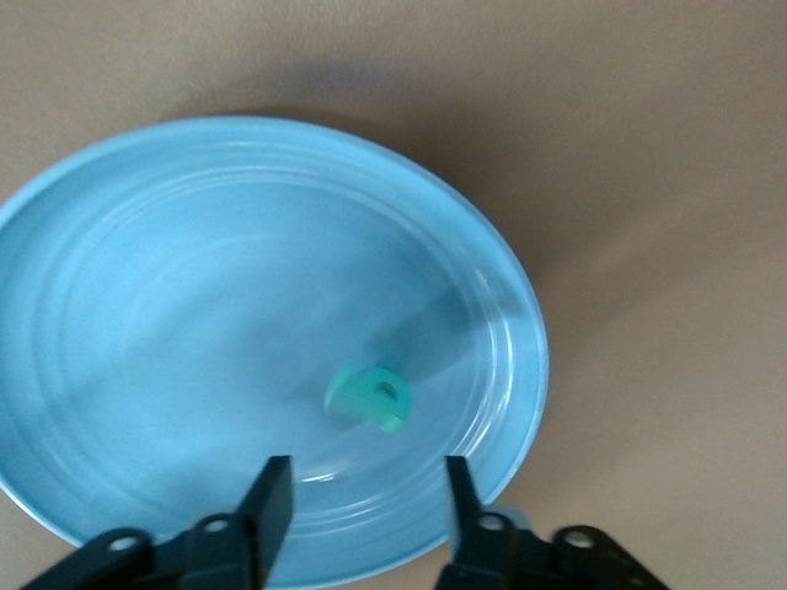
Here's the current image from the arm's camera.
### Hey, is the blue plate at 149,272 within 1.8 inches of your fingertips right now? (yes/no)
no

